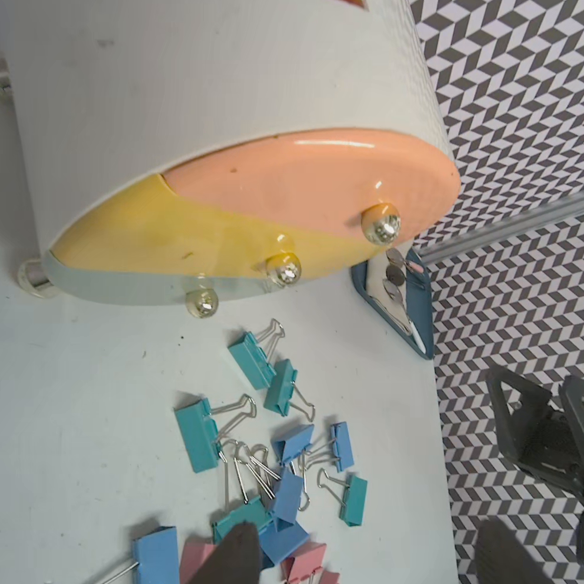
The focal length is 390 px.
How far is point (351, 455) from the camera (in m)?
0.503
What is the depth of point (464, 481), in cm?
85.6
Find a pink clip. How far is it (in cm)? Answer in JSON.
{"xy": [301, 566], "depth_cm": 38.9}
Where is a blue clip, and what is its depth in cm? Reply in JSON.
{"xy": [153, 549], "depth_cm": 27.2}
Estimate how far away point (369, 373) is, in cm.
62.4
